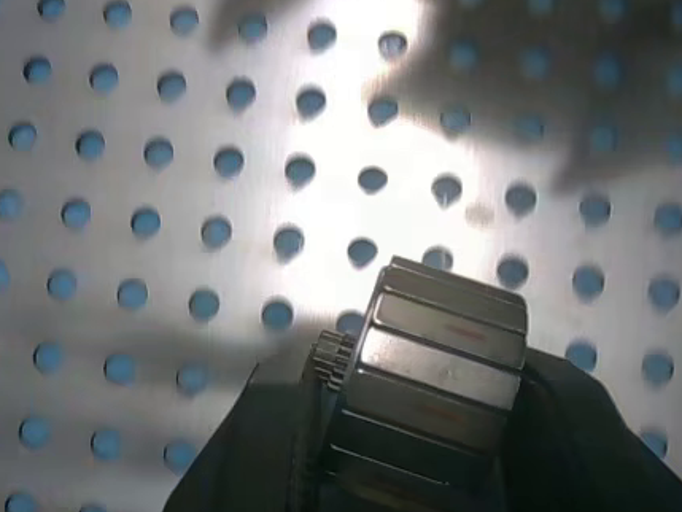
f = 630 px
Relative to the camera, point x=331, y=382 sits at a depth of 9 centimeters.
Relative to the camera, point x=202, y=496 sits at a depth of 6 centimeters.
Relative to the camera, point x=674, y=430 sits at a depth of 12 centimeters.
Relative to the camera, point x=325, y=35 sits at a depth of 14 centimeters.
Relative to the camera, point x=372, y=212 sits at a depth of 13 centimeters.
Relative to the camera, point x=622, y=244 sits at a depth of 13 centimeters.
